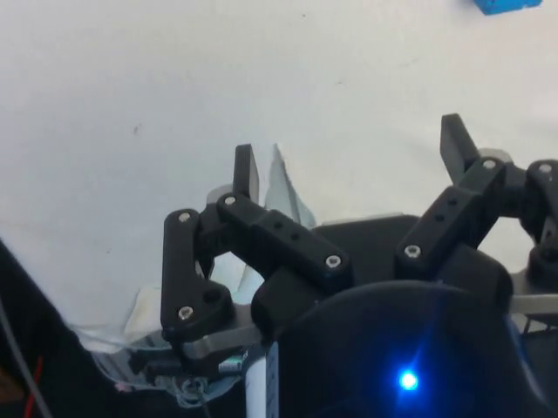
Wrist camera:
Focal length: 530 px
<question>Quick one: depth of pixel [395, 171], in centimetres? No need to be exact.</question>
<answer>Close to 65 centimetres.</answer>
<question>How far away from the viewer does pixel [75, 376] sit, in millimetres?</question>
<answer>That's 1096 millimetres.</answer>
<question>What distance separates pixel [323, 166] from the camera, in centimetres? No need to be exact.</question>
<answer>64 centimetres or so.</answer>
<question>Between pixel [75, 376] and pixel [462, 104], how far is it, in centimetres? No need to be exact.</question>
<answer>That's roughly 92 centimetres.</answer>
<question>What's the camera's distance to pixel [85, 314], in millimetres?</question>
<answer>Approximately 822 millimetres.</answer>
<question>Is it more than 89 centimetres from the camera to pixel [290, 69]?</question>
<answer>No.</answer>
